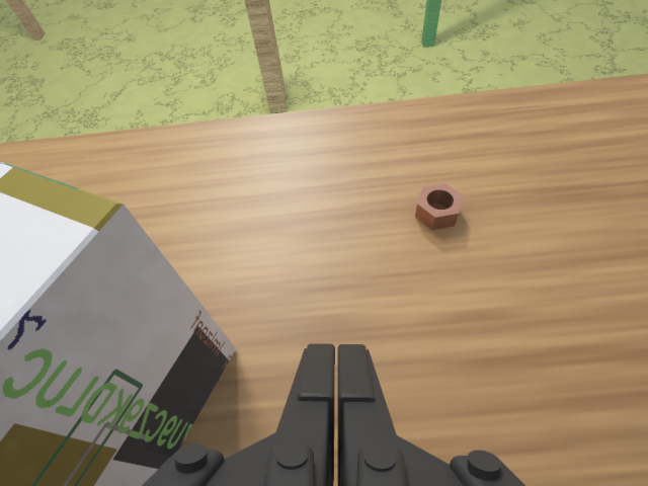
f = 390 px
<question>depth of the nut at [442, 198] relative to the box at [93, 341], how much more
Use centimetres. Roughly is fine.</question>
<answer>10 cm</answer>
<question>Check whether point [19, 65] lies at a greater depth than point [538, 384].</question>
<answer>Yes</answer>
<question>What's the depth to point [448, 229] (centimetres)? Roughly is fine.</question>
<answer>19 cm</answer>
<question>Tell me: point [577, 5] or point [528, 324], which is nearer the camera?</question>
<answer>Point [528, 324]</answer>
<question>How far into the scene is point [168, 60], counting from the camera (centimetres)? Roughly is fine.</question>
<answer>188 cm</answer>
